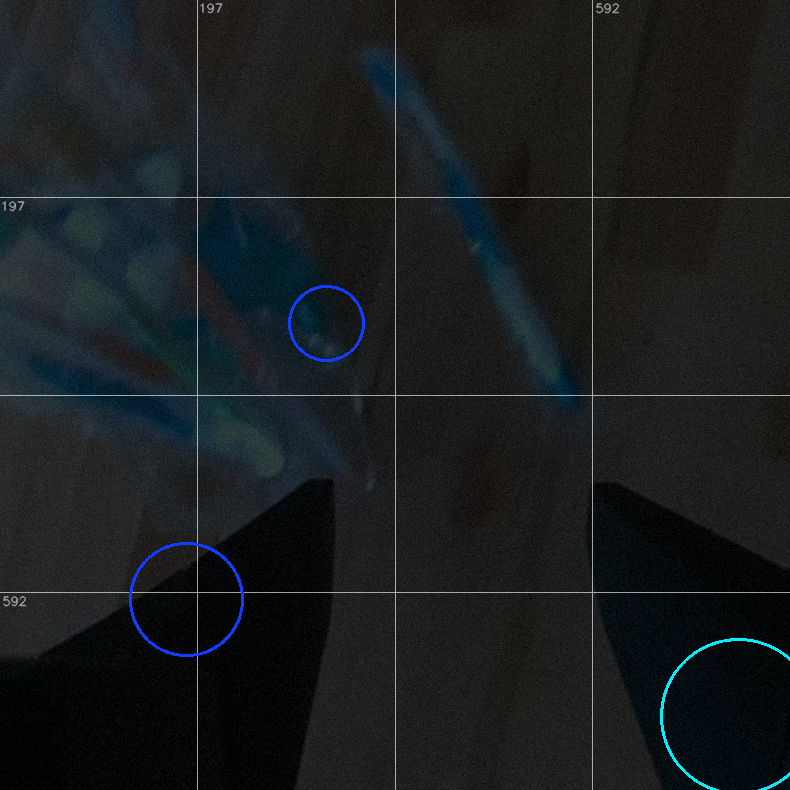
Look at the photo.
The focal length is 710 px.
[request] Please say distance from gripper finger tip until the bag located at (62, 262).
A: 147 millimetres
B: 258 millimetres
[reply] A
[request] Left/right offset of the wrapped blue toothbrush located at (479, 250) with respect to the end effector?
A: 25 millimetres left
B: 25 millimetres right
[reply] B
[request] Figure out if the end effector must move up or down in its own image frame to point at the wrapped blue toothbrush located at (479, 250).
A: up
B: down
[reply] A
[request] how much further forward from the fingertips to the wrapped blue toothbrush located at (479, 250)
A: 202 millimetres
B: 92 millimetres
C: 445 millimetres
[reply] A
